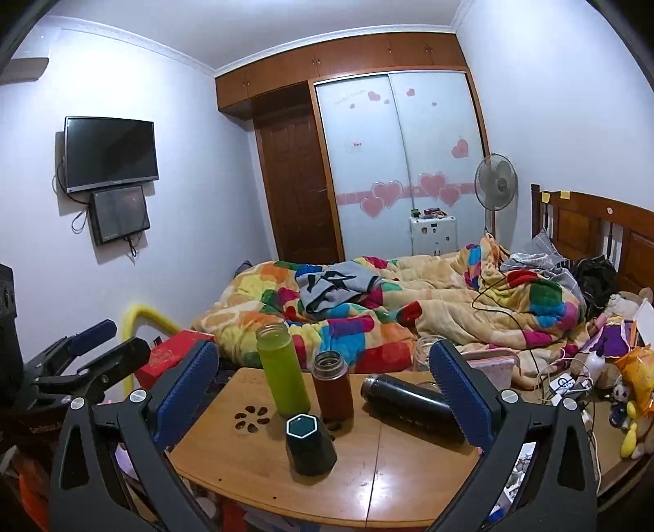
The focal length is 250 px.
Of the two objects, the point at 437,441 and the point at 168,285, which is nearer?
the point at 437,441

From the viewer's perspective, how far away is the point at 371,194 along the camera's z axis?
2.158m

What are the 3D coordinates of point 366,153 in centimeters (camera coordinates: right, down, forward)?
(40.7, -104.5, 204.1)

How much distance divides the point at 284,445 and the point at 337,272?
81.9cm

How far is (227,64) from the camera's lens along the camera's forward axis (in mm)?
1804

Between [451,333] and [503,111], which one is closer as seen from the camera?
[451,333]

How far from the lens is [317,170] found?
2.718m

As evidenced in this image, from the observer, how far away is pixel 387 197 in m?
2.131

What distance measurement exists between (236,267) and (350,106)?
73.28 inches

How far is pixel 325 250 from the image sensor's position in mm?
3009

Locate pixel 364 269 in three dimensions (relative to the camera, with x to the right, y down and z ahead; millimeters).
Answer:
(194, -11, 1104)

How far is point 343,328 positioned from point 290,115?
273.1 cm

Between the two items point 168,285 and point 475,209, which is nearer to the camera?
point 168,285

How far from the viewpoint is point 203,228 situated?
1.910 m

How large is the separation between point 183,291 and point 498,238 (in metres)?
2.665

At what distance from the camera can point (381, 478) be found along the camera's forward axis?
0.845 feet

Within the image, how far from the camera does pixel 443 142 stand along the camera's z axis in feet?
5.983

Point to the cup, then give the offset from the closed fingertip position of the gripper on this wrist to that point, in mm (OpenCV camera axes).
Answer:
[311,444], offset (-13, 186, 142)
